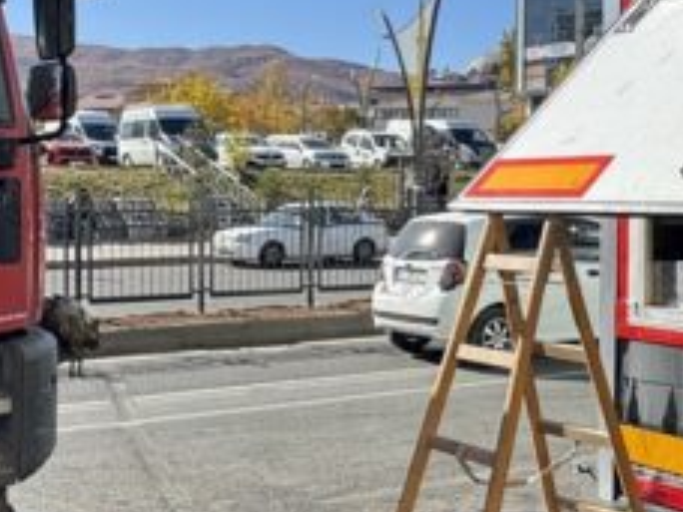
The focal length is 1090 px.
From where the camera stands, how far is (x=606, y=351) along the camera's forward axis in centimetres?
439

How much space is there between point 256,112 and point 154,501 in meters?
64.5

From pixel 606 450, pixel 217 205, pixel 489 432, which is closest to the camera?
pixel 606 450

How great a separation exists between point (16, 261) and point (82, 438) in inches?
128

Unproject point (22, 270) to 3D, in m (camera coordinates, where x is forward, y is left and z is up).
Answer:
(4.29, 1.29, -0.06)

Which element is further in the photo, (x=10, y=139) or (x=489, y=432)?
(x=489, y=432)

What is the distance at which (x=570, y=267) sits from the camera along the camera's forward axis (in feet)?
11.6

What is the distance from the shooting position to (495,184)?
137 inches

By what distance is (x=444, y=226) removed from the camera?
35.2 ft

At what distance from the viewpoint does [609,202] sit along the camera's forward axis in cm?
309

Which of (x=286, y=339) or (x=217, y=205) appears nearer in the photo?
(x=286, y=339)

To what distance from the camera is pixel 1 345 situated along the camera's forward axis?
13.8 feet

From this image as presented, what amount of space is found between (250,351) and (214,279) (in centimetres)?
310

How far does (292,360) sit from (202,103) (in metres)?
53.7

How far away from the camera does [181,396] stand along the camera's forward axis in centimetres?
894

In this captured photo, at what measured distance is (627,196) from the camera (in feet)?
10.1

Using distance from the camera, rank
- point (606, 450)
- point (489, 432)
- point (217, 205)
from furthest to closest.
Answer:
point (217, 205), point (489, 432), point (606, 450)

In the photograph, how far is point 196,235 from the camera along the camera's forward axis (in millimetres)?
13820

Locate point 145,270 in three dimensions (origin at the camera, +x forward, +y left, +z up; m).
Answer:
(14.45, 2.67, -0.19)

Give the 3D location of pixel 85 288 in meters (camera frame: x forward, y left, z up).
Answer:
(13.43, 3.24, -0.40)

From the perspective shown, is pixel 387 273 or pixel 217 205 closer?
pixel 387 273

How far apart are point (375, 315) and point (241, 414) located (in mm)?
3236

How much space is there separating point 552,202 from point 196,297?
36.3 ft
